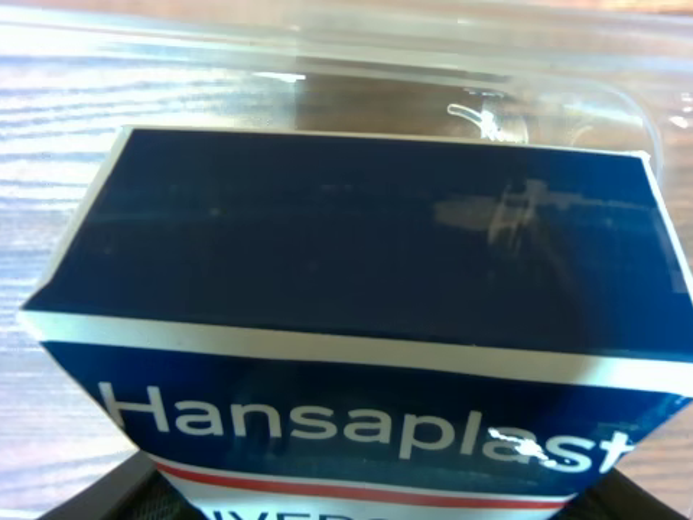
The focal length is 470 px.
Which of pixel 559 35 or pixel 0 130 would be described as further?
pixel 0 130

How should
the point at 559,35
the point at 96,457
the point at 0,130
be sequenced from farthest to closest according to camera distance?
the point at 96,457
the point at 0,130
the point at 559,35

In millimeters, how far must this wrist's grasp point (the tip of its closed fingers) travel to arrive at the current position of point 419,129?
100

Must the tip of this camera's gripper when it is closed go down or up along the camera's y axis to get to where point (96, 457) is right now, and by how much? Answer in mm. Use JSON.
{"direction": "down", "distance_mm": 54}

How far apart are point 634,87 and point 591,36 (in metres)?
0.022

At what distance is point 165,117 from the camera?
15.6 cm

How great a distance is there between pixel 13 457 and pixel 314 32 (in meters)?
0.225

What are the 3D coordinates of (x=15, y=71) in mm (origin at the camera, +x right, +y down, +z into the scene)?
(-107, -61, 153)

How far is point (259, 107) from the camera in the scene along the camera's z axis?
0.153 metres

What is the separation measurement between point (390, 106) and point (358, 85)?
12 mm

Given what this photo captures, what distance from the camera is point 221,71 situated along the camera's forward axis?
0.492ft

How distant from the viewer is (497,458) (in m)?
0.055

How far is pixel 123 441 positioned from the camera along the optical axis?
0.209 metres

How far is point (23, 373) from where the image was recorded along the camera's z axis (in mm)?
198

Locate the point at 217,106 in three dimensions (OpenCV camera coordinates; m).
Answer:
(-0.042, -0.050, 0.154)

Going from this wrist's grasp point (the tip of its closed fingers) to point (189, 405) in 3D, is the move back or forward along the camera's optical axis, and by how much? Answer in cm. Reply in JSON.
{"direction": "back", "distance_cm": 4.3}

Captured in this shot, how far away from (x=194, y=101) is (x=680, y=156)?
0.162 metres

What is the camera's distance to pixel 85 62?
0.151m

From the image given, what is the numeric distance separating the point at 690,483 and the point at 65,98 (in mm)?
291

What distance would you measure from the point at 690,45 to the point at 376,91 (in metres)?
0.098

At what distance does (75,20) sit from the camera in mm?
148

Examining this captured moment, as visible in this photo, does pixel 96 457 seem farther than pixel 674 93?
Yes

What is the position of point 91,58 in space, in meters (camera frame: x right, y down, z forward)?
(-0.081, -0.064, 0.151)

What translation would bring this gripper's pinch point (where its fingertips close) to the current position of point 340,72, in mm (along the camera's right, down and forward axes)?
(-5, -94, 54)

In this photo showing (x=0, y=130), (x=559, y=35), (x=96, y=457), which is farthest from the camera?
(x=96, y=457)

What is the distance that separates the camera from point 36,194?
0.169 metres

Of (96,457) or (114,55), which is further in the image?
(96,457)
